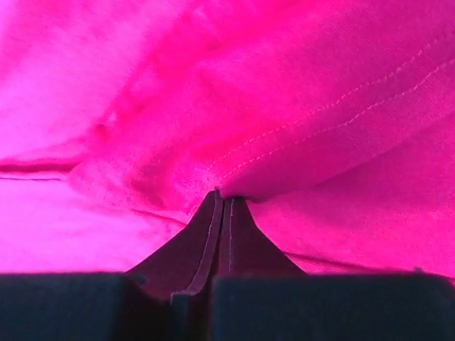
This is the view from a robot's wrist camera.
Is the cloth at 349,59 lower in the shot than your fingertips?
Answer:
No.
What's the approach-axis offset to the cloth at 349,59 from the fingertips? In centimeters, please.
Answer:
About 1.3 cm.
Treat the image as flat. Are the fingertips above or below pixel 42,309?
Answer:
Above.
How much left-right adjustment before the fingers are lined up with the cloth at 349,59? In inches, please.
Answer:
Right 1.4 in.
